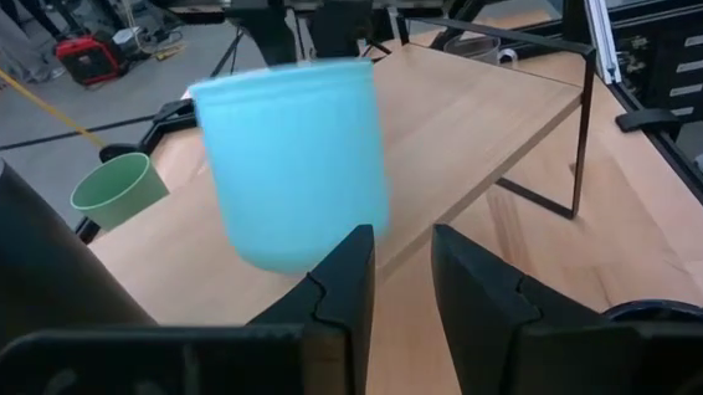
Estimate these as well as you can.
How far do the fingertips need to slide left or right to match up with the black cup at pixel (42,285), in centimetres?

Left 12.8cm

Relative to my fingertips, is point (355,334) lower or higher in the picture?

Lower

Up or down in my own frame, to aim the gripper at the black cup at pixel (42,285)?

Down

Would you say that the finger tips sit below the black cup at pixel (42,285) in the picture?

No

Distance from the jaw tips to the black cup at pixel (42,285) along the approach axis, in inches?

1.0in

